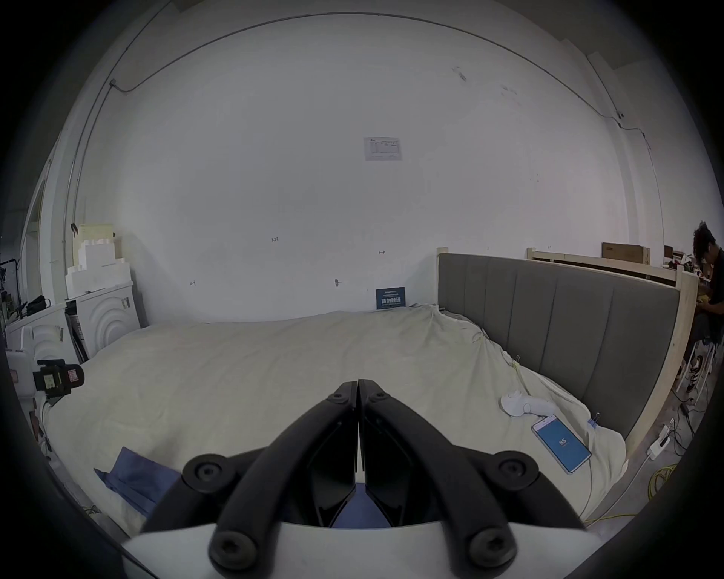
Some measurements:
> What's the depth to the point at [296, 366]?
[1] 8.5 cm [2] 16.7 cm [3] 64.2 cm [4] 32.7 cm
[3]
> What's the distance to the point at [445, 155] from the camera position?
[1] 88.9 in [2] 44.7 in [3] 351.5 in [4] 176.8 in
[2]
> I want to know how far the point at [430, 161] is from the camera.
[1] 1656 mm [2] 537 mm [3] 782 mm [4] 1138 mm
[4]
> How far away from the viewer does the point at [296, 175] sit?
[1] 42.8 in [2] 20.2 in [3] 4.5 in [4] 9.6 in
[1]
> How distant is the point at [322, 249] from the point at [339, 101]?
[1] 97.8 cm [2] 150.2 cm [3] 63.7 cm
[1]
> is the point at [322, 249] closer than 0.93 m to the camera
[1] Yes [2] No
[2]
